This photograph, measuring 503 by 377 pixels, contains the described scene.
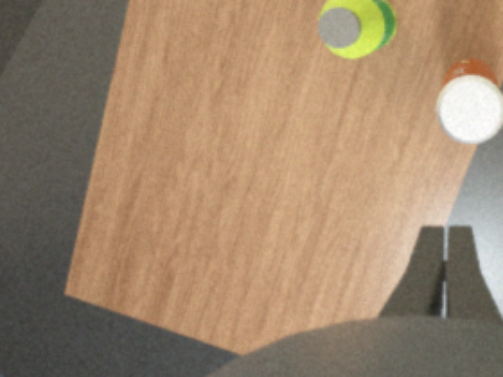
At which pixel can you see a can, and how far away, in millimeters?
[469, 103], 366 millimeters

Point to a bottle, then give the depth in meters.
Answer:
[356, 24], 0.379 meters

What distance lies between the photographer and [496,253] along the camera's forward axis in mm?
530

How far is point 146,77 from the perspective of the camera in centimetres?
61.0

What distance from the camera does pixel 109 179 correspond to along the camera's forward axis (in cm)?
66.6

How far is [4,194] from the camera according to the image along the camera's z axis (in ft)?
2.361
